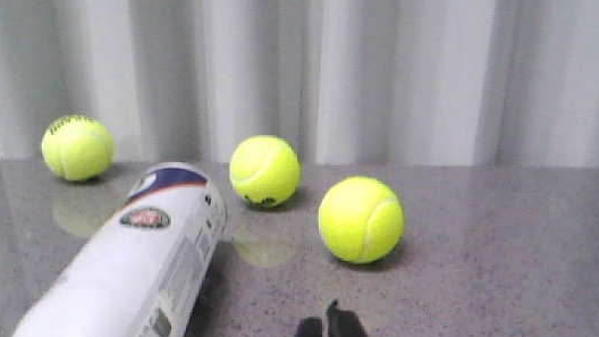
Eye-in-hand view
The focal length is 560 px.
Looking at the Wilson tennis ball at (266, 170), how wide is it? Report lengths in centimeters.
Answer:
6.8 centimeters
